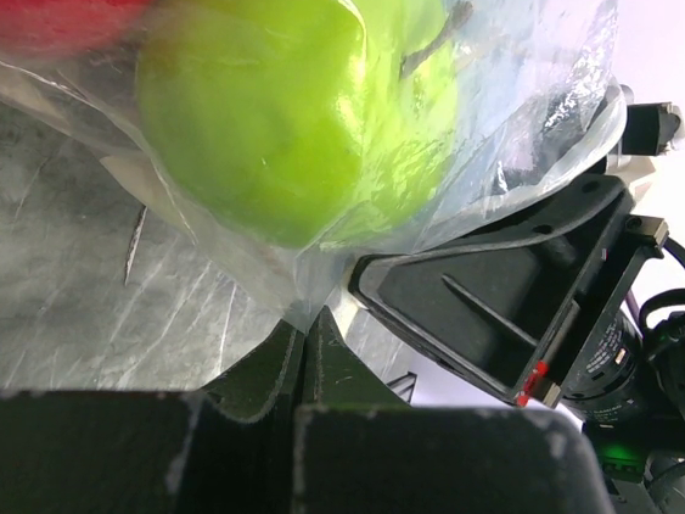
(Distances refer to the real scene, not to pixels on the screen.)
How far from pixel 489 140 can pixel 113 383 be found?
0.603 feet

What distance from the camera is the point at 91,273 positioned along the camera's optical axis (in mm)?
184

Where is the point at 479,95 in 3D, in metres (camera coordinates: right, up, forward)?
(0.038, 0.045, 0.132)

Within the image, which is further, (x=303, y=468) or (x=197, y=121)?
(x=197, y=121)

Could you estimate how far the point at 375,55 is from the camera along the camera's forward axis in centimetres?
10.2

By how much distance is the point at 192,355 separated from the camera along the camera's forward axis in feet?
0.833

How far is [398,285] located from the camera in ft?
0.526

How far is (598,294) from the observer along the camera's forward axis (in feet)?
0.644

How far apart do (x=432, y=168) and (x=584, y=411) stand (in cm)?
19.6

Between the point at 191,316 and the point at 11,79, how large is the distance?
14.0cm

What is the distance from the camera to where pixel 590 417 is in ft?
0.854

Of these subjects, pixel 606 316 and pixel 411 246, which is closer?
pixel 411 246

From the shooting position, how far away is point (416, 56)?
0.359 ft

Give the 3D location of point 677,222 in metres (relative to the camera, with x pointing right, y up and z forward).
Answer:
(0.476, 0.049, 0.681)

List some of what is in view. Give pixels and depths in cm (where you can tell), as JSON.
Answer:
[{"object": "red ball", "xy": [54, 0]}, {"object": "green apple", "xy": [291, 102], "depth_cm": 10.0}]

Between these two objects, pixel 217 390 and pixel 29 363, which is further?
pixel 29 363

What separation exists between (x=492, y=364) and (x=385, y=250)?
2.82 inches

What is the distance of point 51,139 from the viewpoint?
156mm
